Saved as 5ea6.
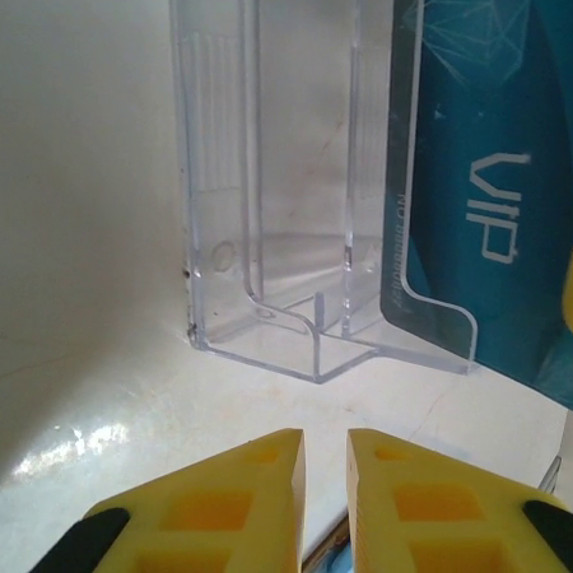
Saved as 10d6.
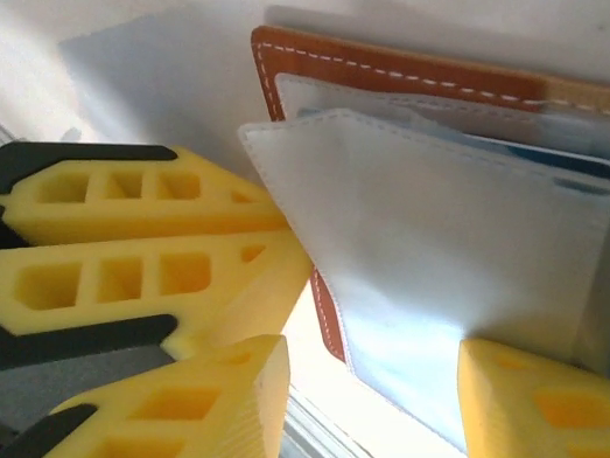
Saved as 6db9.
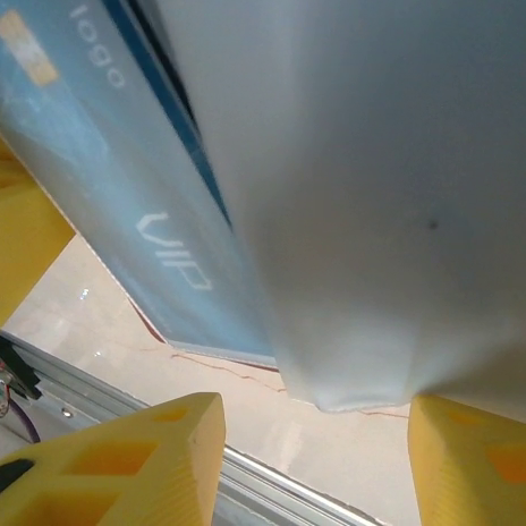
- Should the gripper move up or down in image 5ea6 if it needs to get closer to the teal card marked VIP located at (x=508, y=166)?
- up
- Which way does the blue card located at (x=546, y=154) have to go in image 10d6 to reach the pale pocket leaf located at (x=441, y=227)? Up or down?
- down
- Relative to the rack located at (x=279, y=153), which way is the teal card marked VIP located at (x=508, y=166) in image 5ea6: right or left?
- right
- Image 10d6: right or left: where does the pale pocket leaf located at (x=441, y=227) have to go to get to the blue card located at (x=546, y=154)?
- right
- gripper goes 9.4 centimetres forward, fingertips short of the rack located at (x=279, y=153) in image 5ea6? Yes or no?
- no
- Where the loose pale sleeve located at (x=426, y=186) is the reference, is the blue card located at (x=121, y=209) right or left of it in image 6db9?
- left
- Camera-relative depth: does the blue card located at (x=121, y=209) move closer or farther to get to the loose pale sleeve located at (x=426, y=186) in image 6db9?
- closer
